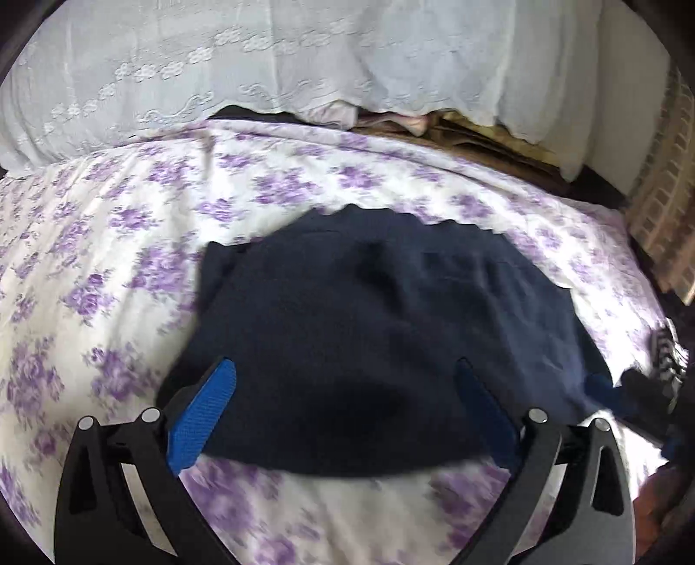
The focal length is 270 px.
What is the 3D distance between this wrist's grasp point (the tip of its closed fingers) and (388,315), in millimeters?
51

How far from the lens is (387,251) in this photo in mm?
205

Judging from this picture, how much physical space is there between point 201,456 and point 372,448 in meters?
0.089

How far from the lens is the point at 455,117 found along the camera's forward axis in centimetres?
45.0

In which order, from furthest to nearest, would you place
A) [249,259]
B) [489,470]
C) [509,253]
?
[509,253]
[249,259]
[489,470]

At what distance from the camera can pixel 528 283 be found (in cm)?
22.9

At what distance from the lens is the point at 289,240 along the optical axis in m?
0.214

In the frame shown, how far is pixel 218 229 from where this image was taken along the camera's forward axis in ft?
0.753

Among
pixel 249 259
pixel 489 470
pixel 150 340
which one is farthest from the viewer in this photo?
pixel 249 259

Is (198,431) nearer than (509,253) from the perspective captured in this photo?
Yes

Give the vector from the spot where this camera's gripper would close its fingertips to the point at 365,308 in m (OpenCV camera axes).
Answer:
(0.014, -0.020, 0.044)

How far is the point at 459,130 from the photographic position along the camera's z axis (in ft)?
1.580

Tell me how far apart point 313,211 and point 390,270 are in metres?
0.115

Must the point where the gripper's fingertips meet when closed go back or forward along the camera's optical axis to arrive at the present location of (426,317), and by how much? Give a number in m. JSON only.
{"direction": "forward", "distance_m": 0.040}

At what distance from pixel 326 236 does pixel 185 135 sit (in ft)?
1.158

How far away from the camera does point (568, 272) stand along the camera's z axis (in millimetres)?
287

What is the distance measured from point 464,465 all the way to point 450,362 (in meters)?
0.065

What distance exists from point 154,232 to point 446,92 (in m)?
0.549

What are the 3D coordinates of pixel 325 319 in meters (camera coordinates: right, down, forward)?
(-0.012, 0.022, 0.171)

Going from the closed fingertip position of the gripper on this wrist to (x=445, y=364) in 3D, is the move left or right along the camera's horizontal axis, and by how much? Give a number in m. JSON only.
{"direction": "right", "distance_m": 0.062}

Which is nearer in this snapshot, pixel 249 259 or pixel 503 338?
pixel 503 338

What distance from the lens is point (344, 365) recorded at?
0.491 ft

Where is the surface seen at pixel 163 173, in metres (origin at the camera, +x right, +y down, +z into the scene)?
(-0.231, -0.143, 0.261)

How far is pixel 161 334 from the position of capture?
5.76 inches

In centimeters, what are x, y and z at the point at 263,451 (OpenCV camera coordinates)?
(-3.9, 8.1, 10.8)

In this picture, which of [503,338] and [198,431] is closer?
[198,431]

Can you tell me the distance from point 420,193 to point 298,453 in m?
0.312
